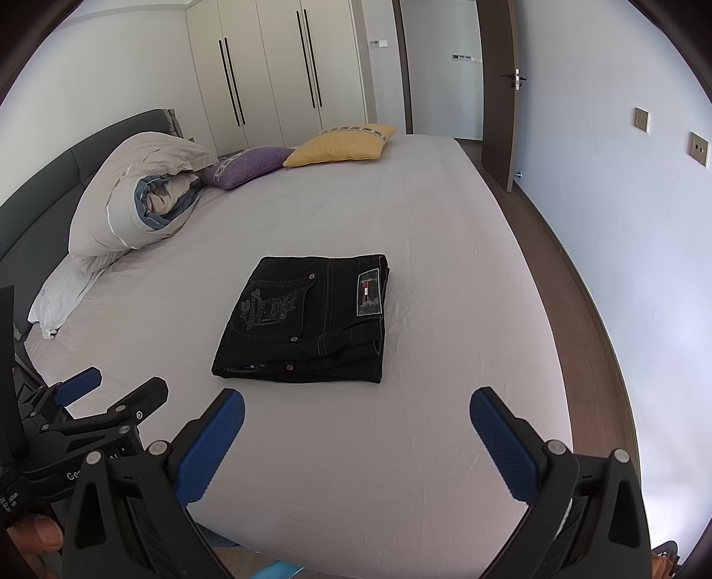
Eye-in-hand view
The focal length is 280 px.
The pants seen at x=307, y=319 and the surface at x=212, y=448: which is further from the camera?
It's the pants seen at x=307, y=319.
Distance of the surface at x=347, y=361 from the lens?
Approximately 0.345 metres.
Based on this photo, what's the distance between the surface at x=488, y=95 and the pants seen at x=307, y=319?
Somewhere around 3.365 metres.
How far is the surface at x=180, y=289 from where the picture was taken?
Maybe 0.569 metres.
